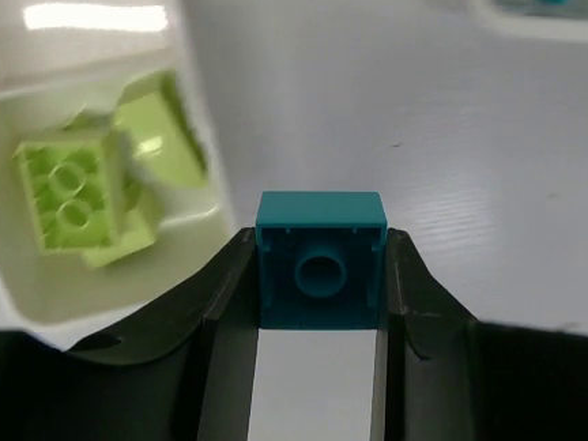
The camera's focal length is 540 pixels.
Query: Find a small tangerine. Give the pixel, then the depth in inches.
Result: No small tangerine in view, so I can't say.
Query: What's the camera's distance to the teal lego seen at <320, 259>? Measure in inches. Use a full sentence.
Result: From the viewpoint of this photo, the teal lego seen at <320, 259> is 4.9 in away.
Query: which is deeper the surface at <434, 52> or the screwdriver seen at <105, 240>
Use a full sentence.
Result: I'd need a view that shows the screwdriver, and this one doesn't.
